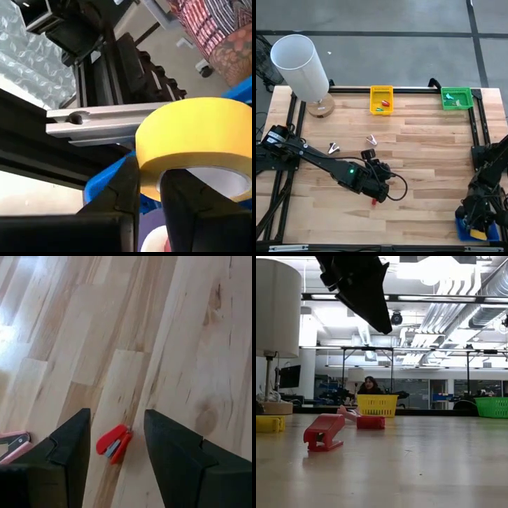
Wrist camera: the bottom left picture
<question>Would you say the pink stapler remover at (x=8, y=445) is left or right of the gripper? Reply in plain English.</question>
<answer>Left, that's it.</answer>
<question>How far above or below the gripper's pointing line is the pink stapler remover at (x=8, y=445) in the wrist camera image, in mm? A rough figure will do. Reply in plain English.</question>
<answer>You need 106 mm down.</answer>
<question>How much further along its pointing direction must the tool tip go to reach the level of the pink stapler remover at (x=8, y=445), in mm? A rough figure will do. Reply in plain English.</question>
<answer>Close to 134 mm.</answer>
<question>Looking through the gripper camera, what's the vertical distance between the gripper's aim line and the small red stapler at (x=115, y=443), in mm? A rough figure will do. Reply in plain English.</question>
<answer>You need 75 mm down.</answer>
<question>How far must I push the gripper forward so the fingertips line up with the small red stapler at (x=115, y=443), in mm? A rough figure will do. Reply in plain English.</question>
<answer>93 mm.</answer>
